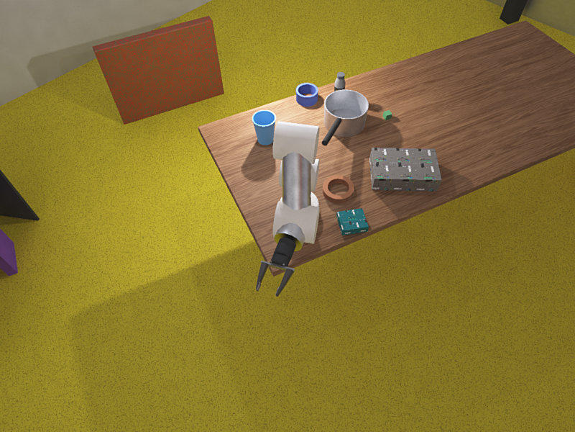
[INFO] sensor-to-box at x=352, y=222 distance (metres): 1.48
[INFO] real distance the pot at x=344, y=109 to the box at x=352, y=222 (metres): 0.59
[INFO] distance between pixel x=413, y=158 and pixel x=187, y=417 (metres): 1.38
[INFO] Euclidean distance pixel x=313, y=129 to pixel x=359, y=327 (metres): 1.19
[INFO] farthest of pixel x=313, y=129 and the pot at x=344, y=109: pot at x=344, y=109
[INFO] spatial distance pixel x=294, y=132 to pixel x=401, y=118 (metres): 0.80
[INFO] depth to pixel x=363, y=266 (metres): 2.26
